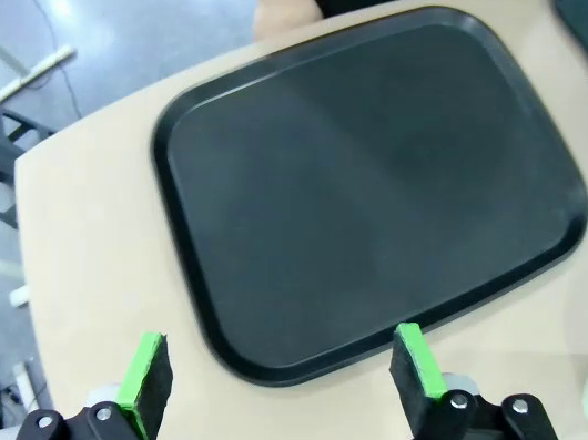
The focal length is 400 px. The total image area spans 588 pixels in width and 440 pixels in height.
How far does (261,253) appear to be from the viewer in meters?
0.312

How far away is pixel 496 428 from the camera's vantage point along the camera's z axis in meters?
0.086

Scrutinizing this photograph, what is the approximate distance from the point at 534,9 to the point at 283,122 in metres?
0.325

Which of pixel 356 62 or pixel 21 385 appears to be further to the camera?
pixel 21 385

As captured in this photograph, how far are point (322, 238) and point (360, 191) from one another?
0.049m

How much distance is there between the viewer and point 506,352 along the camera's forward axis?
277 mm

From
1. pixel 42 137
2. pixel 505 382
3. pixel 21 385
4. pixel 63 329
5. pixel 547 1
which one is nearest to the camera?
pixel 505 382

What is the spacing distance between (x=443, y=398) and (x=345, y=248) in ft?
0.699

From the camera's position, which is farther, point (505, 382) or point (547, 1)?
point (547, 1)

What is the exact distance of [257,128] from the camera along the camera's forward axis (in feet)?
1.112

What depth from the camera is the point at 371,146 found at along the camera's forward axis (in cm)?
32.5

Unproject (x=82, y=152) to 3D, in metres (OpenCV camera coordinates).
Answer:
(-0.209, -0.068, 0.358)

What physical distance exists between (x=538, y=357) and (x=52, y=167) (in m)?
0.484

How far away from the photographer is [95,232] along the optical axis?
1.098ft

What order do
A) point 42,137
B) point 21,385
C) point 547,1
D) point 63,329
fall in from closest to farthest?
point 63,329, point 547,1, point 21,385, point 42,137

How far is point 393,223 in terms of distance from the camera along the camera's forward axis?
1.011 feet

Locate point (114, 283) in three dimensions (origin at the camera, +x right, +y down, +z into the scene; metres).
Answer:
(-0.154, 0.054, 0.321)

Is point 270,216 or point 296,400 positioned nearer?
point 296,400

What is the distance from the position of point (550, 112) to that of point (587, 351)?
0.223 meters

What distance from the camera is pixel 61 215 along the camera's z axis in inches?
13.52

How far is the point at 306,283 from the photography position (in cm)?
30.3

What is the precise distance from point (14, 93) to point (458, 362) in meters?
1.998

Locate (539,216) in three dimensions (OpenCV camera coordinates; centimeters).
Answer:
(20.9, -0.4, 29.8)
